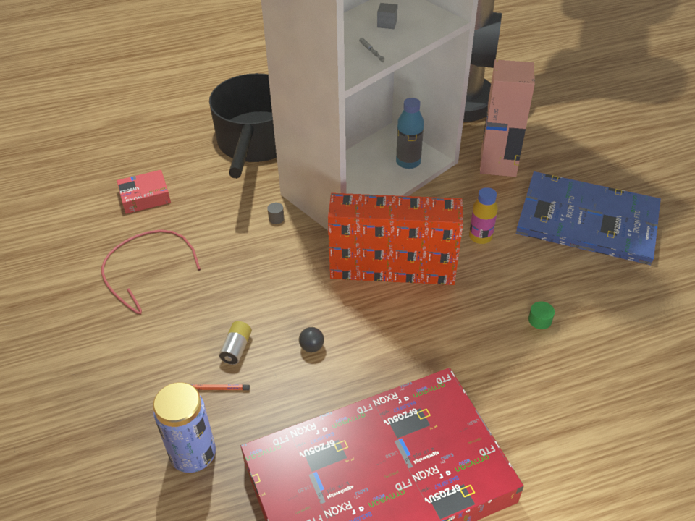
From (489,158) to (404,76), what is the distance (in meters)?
0.228

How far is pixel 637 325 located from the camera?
4.021 feet

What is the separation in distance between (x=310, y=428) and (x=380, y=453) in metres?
0.102

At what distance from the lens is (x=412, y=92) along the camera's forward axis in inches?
58.22

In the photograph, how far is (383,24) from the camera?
4.127 feet

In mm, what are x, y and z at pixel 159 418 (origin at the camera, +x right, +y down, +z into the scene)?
(-237, 200, 965)

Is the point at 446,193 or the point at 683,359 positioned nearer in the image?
the point at 683,359

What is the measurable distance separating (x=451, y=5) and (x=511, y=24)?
0.629 metres

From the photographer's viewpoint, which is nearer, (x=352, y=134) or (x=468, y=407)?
(x=468, y=407)

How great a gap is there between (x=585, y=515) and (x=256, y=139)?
88.1 centimetres

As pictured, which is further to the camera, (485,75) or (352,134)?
(485,75)

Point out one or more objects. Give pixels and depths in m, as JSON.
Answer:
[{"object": "pot", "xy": [244, 108], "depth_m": 1.606}, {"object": "jar", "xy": [184, 427], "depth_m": 0.973}]

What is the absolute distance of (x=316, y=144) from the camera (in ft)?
4.113

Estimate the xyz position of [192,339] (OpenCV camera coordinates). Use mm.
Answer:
(-247, 125, 1216)

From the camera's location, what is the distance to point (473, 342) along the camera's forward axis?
1.205 metres

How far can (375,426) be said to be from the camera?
1.047 m

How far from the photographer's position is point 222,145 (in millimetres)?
1518

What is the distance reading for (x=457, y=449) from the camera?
3.355 ft
